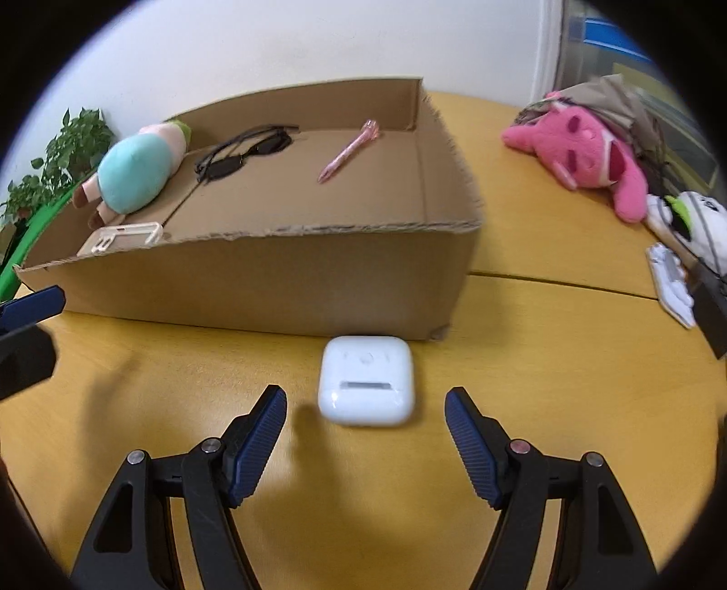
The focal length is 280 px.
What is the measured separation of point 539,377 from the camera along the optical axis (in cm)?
13.4

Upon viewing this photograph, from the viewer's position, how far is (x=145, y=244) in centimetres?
8.7

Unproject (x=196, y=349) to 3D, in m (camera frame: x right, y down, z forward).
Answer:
(-0.103, 0.022, 0.150)

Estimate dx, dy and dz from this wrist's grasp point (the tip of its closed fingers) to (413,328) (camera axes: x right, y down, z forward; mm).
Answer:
(23, -29, 5)

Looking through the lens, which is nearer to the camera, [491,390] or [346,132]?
[491,390]

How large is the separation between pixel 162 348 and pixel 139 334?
33 mm

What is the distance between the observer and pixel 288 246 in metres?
0.09

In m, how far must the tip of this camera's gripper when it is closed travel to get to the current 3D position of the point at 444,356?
0.05

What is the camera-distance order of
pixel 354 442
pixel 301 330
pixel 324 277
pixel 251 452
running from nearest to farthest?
pixel 251 452
pixel 324 277
pixel 354 442
pixel 301 330

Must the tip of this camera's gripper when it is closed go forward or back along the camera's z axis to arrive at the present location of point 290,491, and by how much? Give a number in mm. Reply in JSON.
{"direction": "back", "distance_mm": 22}

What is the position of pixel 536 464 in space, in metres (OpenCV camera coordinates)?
(0.051, 0.044, 0.062)

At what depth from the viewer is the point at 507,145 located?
0.34 meters

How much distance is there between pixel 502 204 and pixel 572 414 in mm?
199

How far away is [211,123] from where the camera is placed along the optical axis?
32.4cm

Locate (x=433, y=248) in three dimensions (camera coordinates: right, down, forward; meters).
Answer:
(0.022, -0.021, 0.086)

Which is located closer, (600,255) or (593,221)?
(600,255)

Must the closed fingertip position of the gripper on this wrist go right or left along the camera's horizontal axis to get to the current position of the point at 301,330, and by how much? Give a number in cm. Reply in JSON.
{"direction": "left", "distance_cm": 3.3}

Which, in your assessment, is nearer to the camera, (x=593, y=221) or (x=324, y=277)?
(x=324, y=277)

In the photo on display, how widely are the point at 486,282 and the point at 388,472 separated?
0.13 meters

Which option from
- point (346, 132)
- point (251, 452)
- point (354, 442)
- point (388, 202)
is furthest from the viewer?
point (346, 132)

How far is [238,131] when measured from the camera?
343mm

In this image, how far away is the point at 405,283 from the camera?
103mm

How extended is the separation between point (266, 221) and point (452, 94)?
797mm

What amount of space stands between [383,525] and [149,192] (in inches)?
15.01

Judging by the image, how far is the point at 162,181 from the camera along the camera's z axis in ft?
0.83

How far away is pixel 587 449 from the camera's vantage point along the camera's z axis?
10.6cm

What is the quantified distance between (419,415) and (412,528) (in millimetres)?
56
